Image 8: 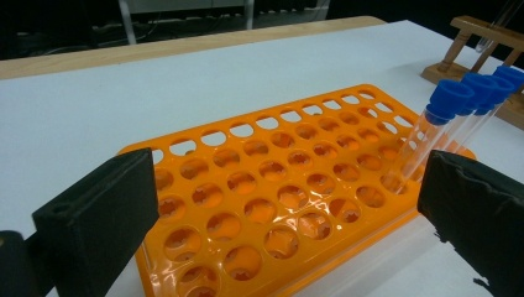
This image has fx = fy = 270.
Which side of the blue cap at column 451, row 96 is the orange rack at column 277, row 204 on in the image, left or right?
left
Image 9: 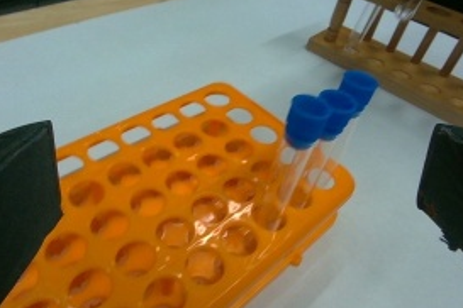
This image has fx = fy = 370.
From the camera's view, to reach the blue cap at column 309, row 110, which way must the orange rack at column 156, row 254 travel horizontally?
right
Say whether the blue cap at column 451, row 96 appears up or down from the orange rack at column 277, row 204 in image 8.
up
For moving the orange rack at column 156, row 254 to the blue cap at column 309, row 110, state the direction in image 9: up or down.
up
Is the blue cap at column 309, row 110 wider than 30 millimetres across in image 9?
no
